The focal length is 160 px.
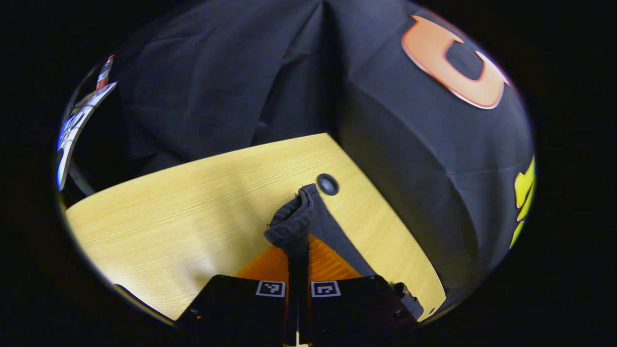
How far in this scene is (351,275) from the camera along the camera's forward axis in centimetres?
7.2

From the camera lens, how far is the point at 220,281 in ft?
0.169

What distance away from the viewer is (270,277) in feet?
0.227

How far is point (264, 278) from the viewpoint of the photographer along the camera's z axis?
6.7 centimetres
